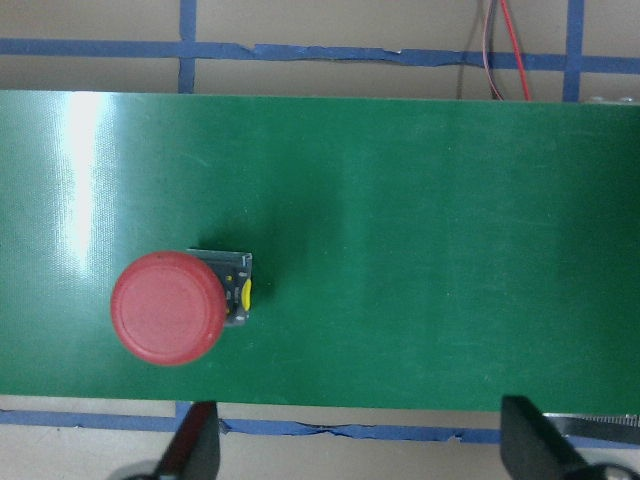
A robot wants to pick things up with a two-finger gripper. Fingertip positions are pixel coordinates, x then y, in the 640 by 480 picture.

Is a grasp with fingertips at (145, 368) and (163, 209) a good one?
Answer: Yes

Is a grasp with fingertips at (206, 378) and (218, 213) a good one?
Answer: Yes

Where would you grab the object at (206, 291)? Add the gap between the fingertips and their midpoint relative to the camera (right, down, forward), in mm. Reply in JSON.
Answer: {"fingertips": [[146, 227], [230, 360]], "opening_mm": 63, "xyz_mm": [-53, 22, 186]}

